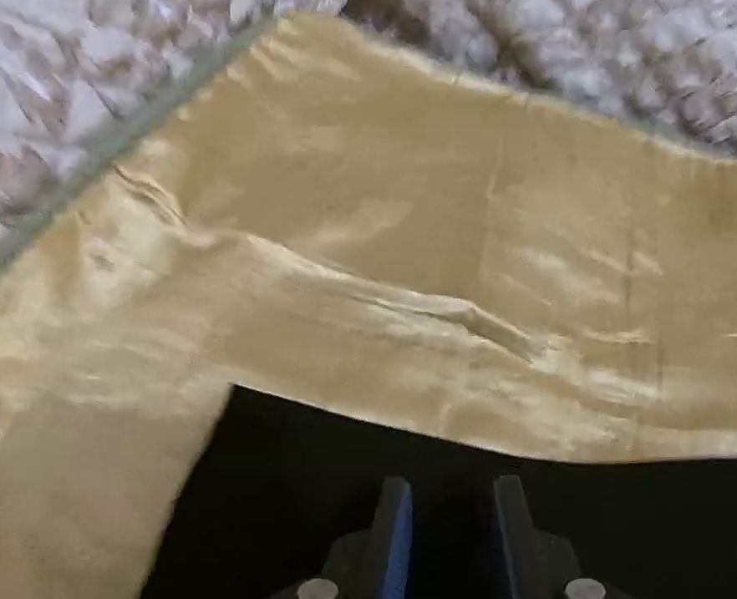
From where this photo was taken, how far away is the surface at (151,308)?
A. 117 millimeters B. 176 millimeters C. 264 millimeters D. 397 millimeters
B. 176 millimeters
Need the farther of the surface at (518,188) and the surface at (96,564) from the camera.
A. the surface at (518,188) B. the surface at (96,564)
A. the surface at (518,188)
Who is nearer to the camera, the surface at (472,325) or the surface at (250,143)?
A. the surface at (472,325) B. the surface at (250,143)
A. the surface at (472,325)
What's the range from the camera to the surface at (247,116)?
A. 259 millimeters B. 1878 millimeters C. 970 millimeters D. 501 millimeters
A. 259 millimeters
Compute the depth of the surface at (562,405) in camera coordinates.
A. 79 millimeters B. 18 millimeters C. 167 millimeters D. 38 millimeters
C. 167 millimeters
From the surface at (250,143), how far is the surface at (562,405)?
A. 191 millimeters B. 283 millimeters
A. 191 millimeters
